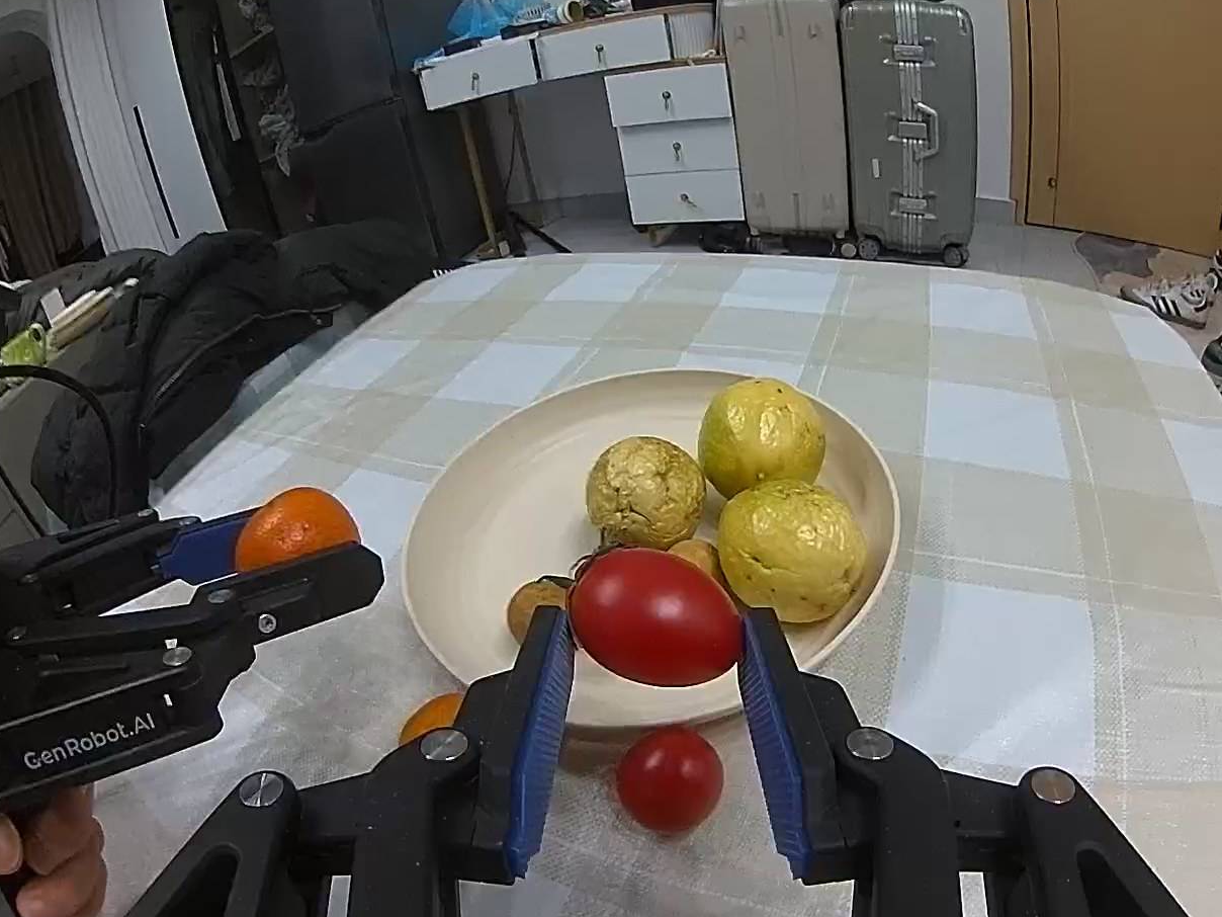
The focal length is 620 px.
From the camera's view, which way should the tomato @ (655, 618) be slid if it is meant to get closer to the orange @ (300, 523) sideways: right or left? Answer: left
If some code reports x(the tomato @ (655, 618)) > x(the orange @ (300, 523)) for this photo, which way across the image, right or left, does its x-axis run? Answer: right
